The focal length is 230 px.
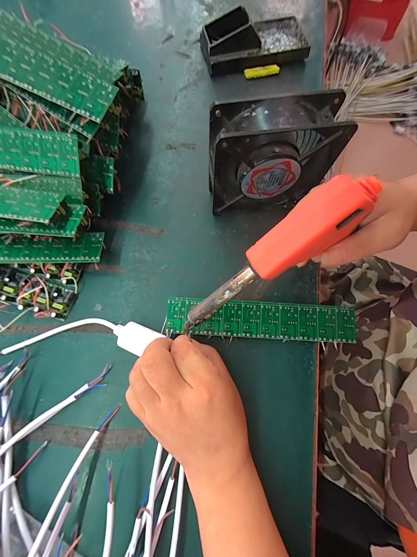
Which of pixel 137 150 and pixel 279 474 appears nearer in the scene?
pixel 279 474

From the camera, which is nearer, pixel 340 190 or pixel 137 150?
pixel 340 190

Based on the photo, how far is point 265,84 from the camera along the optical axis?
36.2 cm

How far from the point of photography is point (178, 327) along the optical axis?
246 mm

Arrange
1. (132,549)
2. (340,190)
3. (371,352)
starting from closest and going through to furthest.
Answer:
(340,190) → (132,549) → (371,352)

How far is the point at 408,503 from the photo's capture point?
0.587ft

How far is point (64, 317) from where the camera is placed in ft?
0.86

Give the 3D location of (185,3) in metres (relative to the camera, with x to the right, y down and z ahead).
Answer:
(-0.041, -0.490, 0.406)

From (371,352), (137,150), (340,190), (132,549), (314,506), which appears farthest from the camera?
(137,150)

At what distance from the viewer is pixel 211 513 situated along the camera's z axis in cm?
17.5

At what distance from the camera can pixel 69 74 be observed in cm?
20.4

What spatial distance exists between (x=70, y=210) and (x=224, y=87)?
0.31 meters

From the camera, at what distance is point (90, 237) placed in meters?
0.26

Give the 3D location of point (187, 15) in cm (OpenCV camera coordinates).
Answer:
(-3.6, -45.4, 39.4)

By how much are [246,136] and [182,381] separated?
0.20m

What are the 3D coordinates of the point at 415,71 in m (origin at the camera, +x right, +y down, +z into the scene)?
(1.196, -1.196, 1.315)

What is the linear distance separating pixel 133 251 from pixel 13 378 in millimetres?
182

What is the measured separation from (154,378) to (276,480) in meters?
0.16

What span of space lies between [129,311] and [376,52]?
6.985ft

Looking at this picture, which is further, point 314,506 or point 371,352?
point 371,352

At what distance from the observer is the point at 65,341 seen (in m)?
0.26

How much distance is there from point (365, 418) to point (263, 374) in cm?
13.3

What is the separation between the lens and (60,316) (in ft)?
0.85
